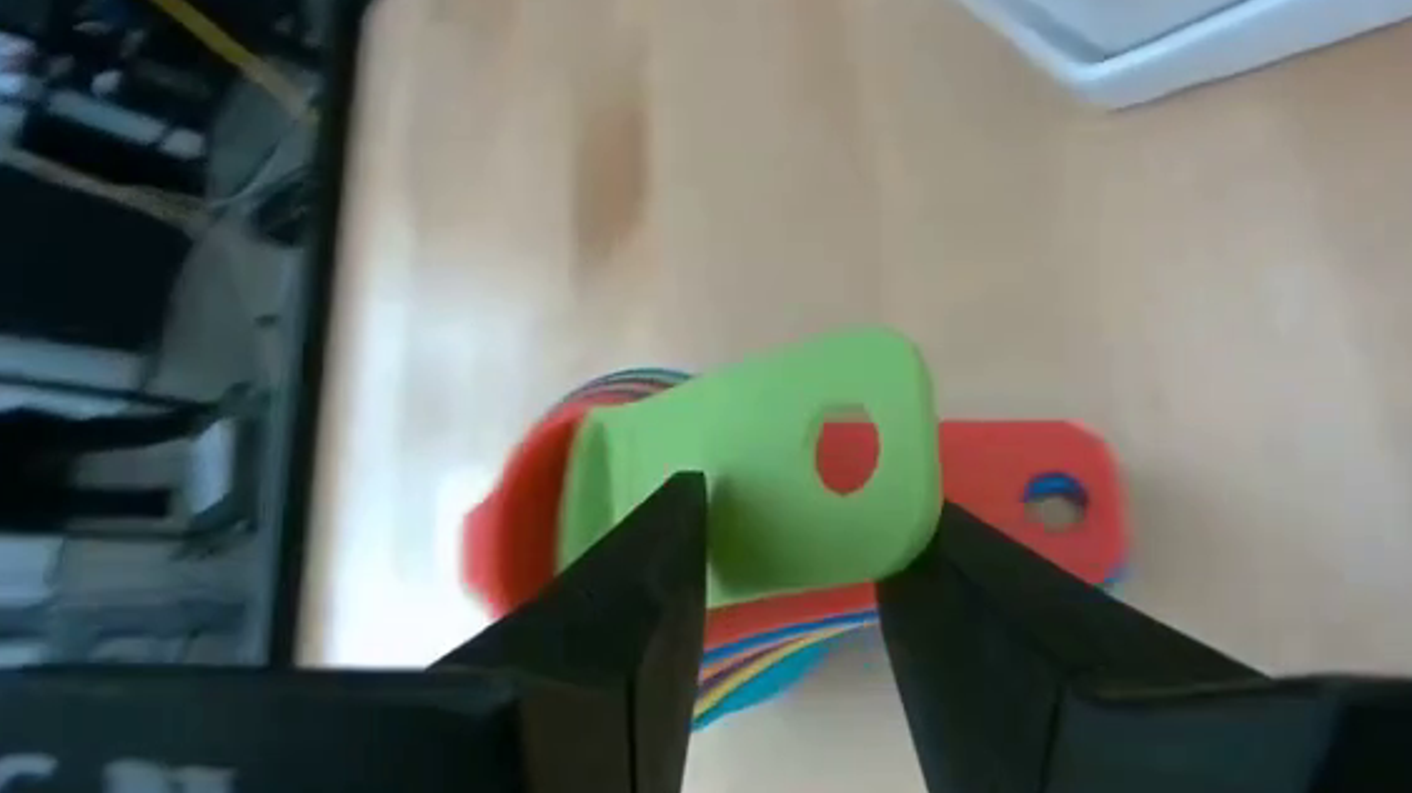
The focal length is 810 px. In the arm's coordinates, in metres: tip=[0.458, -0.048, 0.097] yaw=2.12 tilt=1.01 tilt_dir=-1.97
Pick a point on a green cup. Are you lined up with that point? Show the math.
Green cup: pixel (764, 466)
Going straight down, the gripper lands at: (785, 501)
Offset right in the picture ≈ 0.002 m
Offset up in the picture ≈ 0.003 m
Picture right, in the arm's axes = (cos(yaw), sin(yaw)) = (cos(2.12), sin(2.12)) = (-0.522, 0.853)
Picture up, in the arm's axes = (-sin(yaw), cos(yaw)) = (-0.853, -0.522)
Move = offset right × picture right + offset up × picture up = 0.002 × (-0.522, 0.853) + 0.003 × (-0.853, -0.522) = (-0.004, 0.000) m
New position = tip + move = (0.458, -0.048) + (-0.004, 0.000) = (0.454, -0.048) m
Distance to move = √((-0.004)² + 0.000²) = 0.004 m
Lined up (within 0.02 m)? 0.004 < 0.02, so yes
